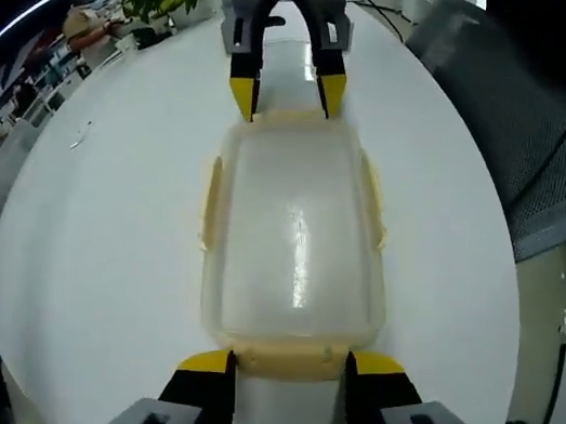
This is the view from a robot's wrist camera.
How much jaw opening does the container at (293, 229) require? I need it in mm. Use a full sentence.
The physical width of the container at (293, 229) comes out to 115 mm.
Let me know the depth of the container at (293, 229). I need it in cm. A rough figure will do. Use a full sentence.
The container at (293, 229) has a depth from the camera of 15 cm.
